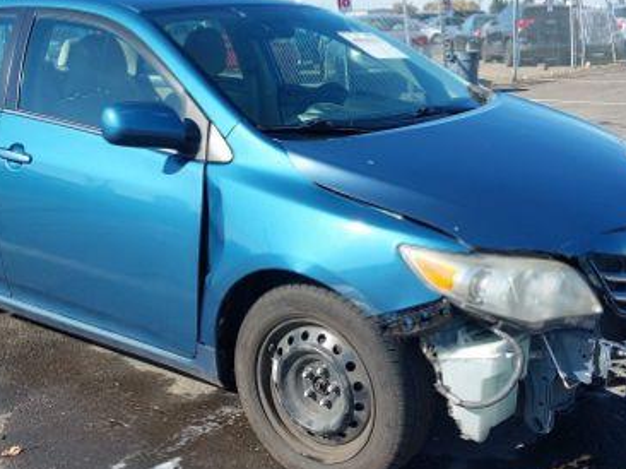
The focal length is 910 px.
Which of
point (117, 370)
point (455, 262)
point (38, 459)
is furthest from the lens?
point (117, 370)

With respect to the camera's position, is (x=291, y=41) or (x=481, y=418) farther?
(x=291, y=41)

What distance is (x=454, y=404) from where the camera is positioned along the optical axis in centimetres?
295

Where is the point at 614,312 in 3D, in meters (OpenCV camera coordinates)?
(1.01, 0.26, 3.06)

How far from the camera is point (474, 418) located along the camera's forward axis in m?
2.93

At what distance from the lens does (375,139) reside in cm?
342

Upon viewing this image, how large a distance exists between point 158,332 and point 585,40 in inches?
890

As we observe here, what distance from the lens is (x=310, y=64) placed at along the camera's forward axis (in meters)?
3.99

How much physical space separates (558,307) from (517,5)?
18169mm

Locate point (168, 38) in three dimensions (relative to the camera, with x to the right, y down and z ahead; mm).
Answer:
(-578, -782, 3648)

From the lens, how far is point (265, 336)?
10.6ft

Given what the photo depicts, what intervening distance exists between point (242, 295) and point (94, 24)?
1396mm

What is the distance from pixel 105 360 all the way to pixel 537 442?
83.4 inches

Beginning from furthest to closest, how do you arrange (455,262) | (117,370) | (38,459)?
1. (117,370)
2. (38,459)
3. (455,262)

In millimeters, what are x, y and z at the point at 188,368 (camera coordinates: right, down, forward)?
(-492, 533, 3587)

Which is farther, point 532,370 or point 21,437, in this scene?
point 21,437

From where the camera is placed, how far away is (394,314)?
2.88 meters

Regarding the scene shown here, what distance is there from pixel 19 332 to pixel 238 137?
221 cm

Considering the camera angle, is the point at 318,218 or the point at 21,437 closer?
the point at 318,218

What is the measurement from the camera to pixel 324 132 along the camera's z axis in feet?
11.3

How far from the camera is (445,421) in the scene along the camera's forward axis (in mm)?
3783

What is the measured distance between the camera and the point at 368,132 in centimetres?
349

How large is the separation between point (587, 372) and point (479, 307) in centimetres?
42
